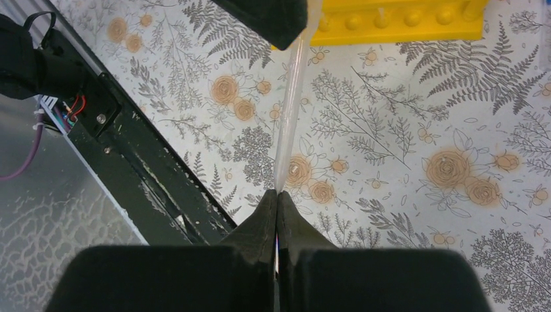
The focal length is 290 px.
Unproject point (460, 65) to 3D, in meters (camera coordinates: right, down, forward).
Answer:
(0.201, -0.099, 0.307)

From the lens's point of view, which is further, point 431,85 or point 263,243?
point 431,85

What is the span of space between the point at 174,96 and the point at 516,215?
442 mm

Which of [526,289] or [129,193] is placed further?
[129,193]

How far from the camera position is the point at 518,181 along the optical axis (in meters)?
0.289

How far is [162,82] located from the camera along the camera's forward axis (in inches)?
16.64

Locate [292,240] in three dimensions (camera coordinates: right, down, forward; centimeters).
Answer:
(0.5, 2.4, 7.9)

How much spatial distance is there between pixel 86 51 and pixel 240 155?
1.059 ft

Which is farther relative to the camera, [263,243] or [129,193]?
[129,193]

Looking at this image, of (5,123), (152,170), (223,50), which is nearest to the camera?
(223,50)

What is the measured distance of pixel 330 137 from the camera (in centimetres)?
34.8

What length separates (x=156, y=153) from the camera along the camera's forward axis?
423mm

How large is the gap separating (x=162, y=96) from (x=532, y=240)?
1.584 ft

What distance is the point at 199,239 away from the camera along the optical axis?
1.314ft

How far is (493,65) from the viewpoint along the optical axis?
29.7 cm

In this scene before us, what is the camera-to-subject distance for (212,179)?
396 millimetres

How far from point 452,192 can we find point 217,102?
308 millimetres

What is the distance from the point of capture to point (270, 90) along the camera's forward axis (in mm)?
372

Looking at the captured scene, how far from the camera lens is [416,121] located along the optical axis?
31.9 cm

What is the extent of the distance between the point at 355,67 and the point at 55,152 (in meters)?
0.501

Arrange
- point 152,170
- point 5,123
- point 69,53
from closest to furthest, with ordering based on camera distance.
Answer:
point 152,170
point 69,53
point 5,123

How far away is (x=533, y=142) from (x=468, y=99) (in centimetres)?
7.5

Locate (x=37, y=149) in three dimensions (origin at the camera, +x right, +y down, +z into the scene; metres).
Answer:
(-0.410, -0.012, 0.492)
